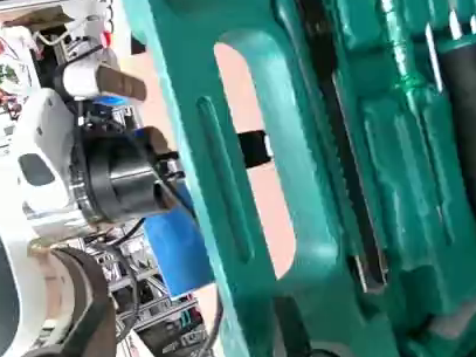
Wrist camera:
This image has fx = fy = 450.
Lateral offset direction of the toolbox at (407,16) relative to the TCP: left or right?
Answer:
Right.
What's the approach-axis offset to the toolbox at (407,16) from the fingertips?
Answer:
4.7 centimetres.
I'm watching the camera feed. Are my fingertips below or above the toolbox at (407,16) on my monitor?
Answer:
Below.
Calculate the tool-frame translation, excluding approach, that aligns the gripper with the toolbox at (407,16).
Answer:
Right by 8.7 centimetres, up by 10.8 centimetres.
